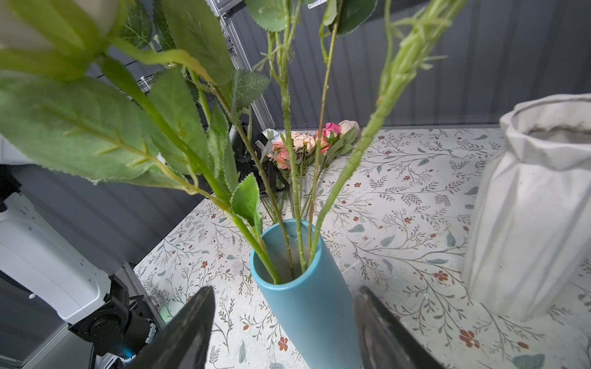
If the white ribbed vase seen at (530, 232) were picked up and set down at the blue vase seen at (310, 303), it would have traveled across the image to the left.
The vertical direction in the picture that takes the long green stem seen at (335, 27) to the blue vase seen at (310, 303) is down.
The white ribbed vase seen at (530, 232) is the target; the vertical direction the blue vase seen at (310, 303) needs to travel in the image is up.
From the camera's view, the long green stem seen at (335, 27) is located, with respect to the hand, on the right.
